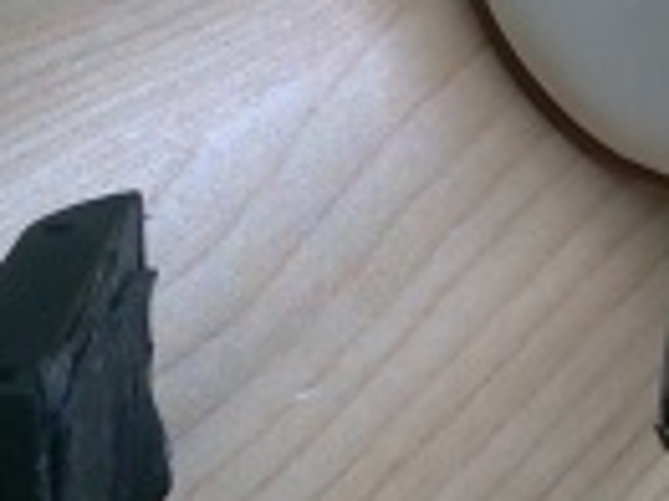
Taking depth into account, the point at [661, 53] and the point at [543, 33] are 1.8 cm apart.
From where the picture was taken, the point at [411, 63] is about 17.0 cm away.
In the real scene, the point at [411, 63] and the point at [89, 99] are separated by 5.0 cm, point to point.
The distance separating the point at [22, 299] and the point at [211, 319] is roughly 6.3 cm.
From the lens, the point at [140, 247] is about 10.7 cm away.
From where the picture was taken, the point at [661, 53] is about 15.1 cm away.
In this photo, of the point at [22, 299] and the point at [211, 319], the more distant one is the point at [211, 319].
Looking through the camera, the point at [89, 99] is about 15.0 cm away.
